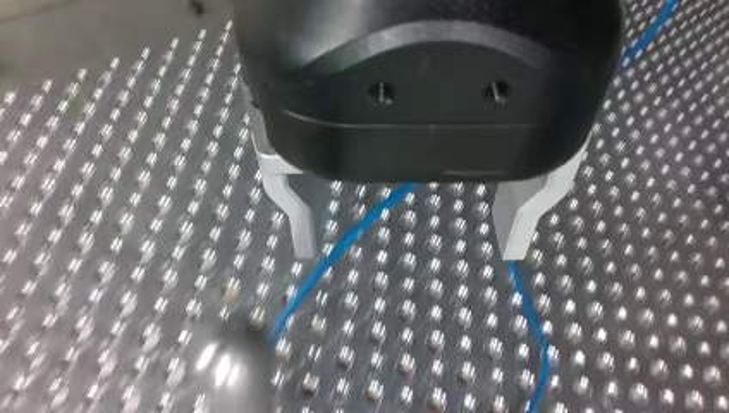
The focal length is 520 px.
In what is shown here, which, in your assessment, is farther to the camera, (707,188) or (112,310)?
(707,188)

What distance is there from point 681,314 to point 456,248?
0.410 feet

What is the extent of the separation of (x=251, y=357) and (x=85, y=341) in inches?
2.75

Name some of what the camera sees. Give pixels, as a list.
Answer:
- blue cable (339, 246)

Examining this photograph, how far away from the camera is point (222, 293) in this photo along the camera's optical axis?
244mm

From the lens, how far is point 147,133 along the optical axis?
29.2 cm

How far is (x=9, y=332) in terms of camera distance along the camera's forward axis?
0.719ft

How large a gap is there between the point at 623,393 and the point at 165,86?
0.298 meters

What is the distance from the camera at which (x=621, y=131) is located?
14.05 inches

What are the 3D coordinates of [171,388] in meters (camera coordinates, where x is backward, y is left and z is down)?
(-0.217, 0.083, 0.068)

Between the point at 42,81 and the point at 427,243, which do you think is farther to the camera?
the point at 42,81

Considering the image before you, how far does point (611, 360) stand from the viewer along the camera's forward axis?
0.257 meters

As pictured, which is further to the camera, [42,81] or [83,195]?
[42,81]

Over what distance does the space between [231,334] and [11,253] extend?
0.355 feet

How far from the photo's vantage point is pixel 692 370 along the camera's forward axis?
10.28 inches

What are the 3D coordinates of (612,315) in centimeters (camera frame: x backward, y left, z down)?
(-27.2, -12.6, 4.8)

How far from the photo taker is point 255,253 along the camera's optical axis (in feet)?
0.850

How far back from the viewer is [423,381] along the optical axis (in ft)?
0.774
